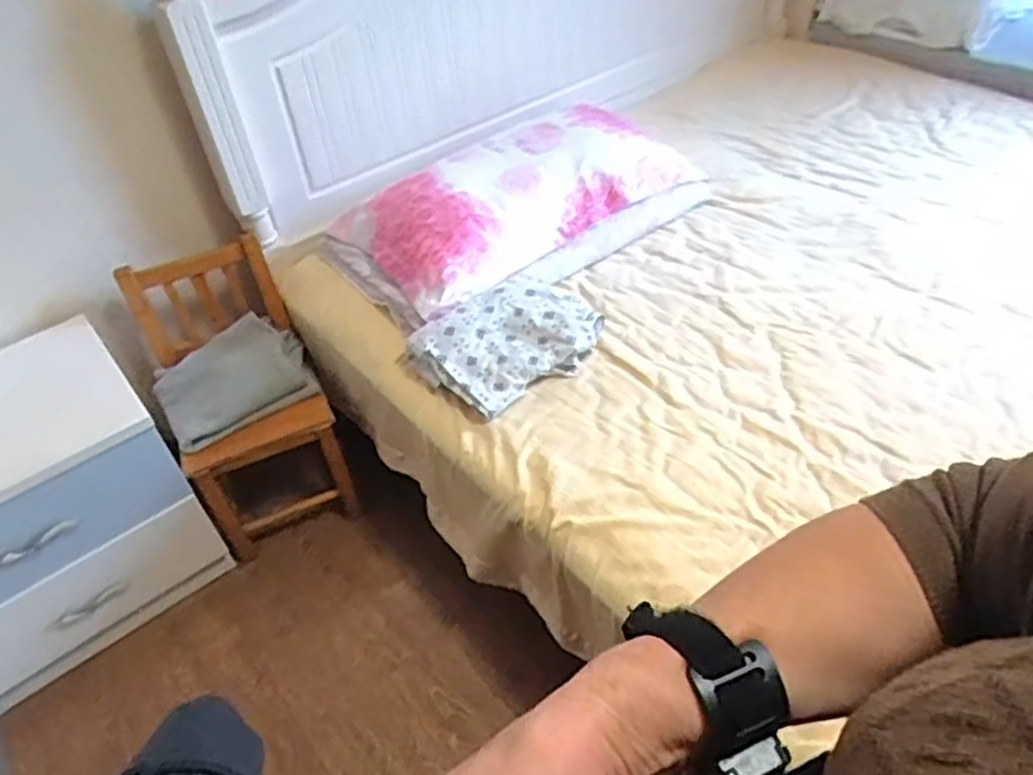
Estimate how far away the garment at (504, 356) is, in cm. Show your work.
Opposite edges: (432, 385), (585, 301)
Actual span ≈ 31.0 cm
Apparent span = √((585 − 432)² + (385 − 301)²) = 175 px
Focal length ≈ 730 px
Distance from the camera = focal length × actual span / apparent span = 730 × 31.0 / 175 = 129.3 cm
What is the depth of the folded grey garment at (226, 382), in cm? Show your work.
Opposite edges: (162, 410), (300, 343)
Actual span ≈ 30.8 cm
Apparent span = √((300 − 162)² + (410 − 343)²) = 153 px
Distance from the camera = focal length × actual span / apparent span = 730 × 30.8 / 153 = 147.0 cm
